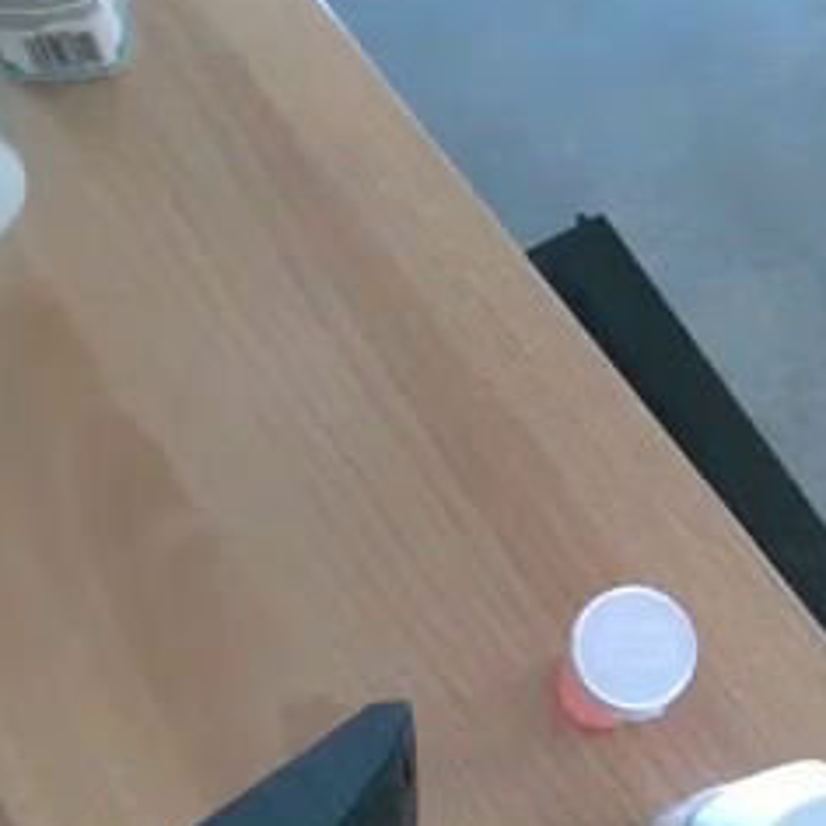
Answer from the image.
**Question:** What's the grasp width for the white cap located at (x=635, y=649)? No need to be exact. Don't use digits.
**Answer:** three centimetres

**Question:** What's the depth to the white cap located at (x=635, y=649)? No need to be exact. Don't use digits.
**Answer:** twenty-four centimetres

